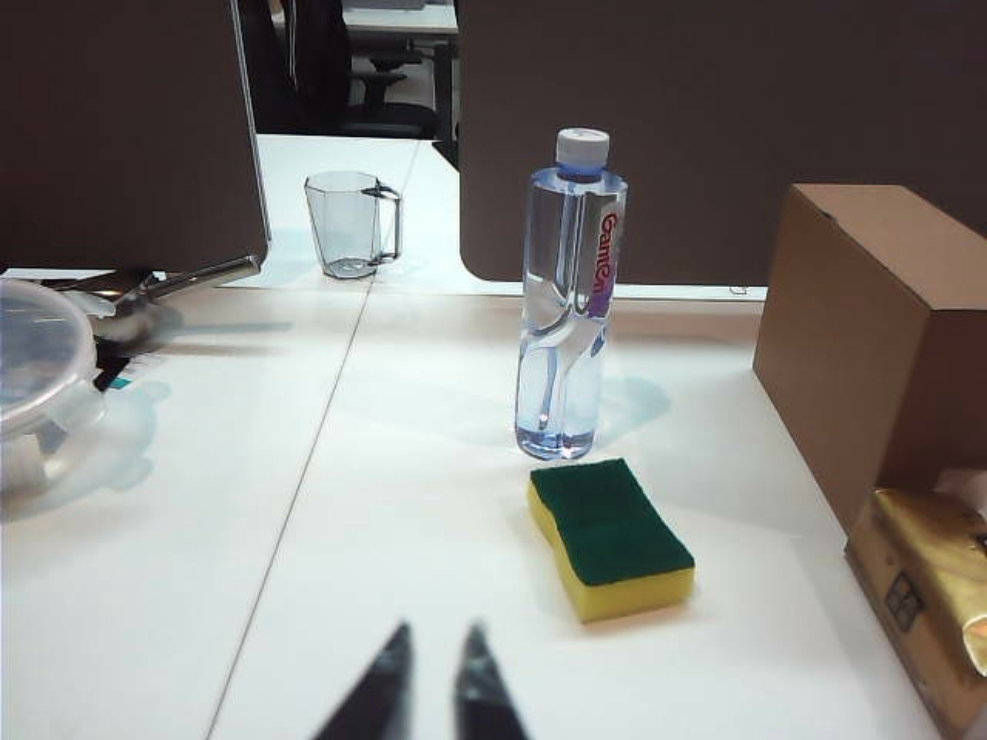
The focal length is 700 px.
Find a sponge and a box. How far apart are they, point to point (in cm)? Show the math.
Sponge: pixel (622, 561), depth ≈ 40.2 cm
Box: pixel (872, 343), depth ≈ 43.4 cm
Offset in the image plane ≈ 20.3 cm
Depth offset = 43.4 − 40.2 = 3.2 cm
Total distance = √(offset in the image plane² + depth offset²) = √(20.3² + 3.2²) = 20.6 cm
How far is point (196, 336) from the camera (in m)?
0.674
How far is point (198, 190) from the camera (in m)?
0.697
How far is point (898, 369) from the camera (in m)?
0.402
